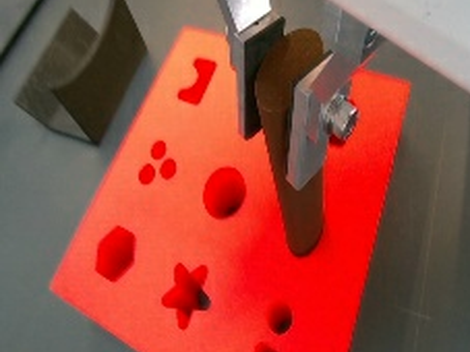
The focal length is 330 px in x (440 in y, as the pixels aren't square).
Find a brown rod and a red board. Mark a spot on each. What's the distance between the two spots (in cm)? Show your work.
Brown rod: at (297, 52), depth ≈ 13.1 cm
Red board: at (185, 259), depth ≈ 24.8 cm
Gap across the image ≈ 10.5 cm
Depth gap = 24.8 − 13.1 = 11.7 cm
Total distance = √(gap across the image² + depth gap²) = √(10.5² + 11.7²) = 15.7 cm
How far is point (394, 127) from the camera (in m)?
0.254
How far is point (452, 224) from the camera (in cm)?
26.9
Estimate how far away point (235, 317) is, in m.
0.226
